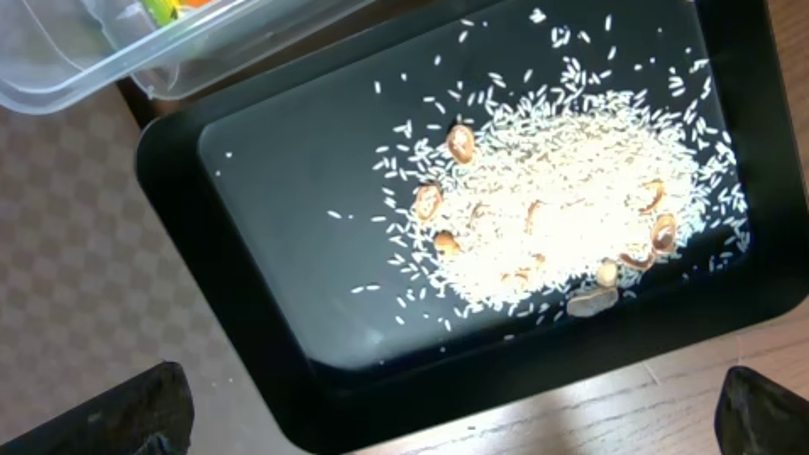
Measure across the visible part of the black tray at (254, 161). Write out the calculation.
Real size ≈ 27.1 cm
Opposite edges: (200, 285), (783, 95)
Apparent size = √((783 - 200)² + (285 - 95)²) = 613 px
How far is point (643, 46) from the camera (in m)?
0.255
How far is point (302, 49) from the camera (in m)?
0.258
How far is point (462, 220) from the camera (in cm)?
28.1
